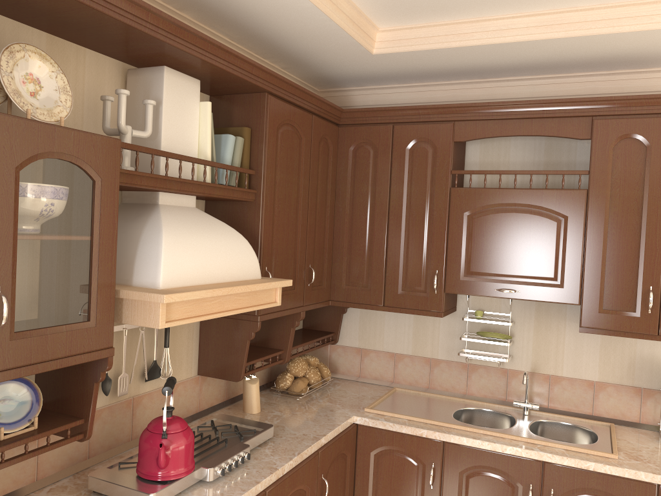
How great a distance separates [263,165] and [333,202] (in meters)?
0.69

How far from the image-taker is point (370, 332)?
3252 mm

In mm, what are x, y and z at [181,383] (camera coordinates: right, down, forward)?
(-627, 568, 2402)

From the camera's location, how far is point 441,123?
2770 millimetres

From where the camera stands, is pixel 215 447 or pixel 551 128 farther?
pixel 551 128

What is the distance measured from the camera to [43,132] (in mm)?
1405

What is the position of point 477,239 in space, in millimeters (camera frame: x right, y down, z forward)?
(693, -41, 2703)

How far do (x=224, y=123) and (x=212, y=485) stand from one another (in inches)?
56.2

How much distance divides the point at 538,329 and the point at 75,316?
220 cm

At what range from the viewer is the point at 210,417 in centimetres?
252

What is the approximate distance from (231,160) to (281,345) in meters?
0.98

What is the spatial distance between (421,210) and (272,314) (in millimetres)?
907

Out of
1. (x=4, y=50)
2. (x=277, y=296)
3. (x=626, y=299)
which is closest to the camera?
(x=4, y=50)

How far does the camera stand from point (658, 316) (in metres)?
2.39

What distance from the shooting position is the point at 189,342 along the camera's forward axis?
245 centimetres

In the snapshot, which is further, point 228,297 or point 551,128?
point 551,128

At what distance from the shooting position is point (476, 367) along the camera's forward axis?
2998 mm

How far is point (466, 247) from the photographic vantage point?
8.95ft

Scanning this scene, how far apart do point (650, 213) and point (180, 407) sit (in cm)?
214

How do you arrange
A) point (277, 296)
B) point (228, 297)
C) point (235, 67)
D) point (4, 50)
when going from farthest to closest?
1. point (277, 296)
2. point (235, 67)
3. point (228, 297)
4. point (4, 50)

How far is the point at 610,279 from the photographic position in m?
2.47

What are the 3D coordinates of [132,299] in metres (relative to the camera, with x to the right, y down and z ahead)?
(-0.58, 0.15, 1.66)

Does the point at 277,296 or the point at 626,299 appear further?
the point at 626,299
